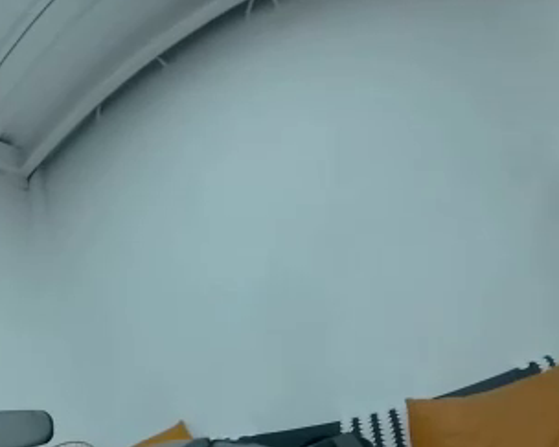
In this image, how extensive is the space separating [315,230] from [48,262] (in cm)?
171.1

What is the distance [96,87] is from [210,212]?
118.4 centimetres

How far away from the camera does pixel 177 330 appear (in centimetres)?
111.2

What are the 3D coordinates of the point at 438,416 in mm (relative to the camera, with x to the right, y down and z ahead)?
(501, 516, 665)

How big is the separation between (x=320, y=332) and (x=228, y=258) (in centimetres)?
48.3

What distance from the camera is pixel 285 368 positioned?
964mm

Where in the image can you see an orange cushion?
(510, 436)

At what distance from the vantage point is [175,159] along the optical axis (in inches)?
55.48

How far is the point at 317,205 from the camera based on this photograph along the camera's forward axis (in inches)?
45.11

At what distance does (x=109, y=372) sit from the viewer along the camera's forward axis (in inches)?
44.12

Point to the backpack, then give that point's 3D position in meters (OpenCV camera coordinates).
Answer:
(328,442), at (0.200, 0.694, 0.745)

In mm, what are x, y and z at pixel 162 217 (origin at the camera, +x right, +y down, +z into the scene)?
(-570, -46, 1318)

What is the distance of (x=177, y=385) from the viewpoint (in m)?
1.023

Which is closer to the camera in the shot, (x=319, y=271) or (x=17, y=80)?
(x=319, y=271)

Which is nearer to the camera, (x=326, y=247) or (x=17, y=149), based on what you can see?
(x=326, y=247)

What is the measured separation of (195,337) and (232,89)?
1253mm

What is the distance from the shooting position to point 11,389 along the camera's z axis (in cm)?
87.9

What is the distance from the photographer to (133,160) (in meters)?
1.497
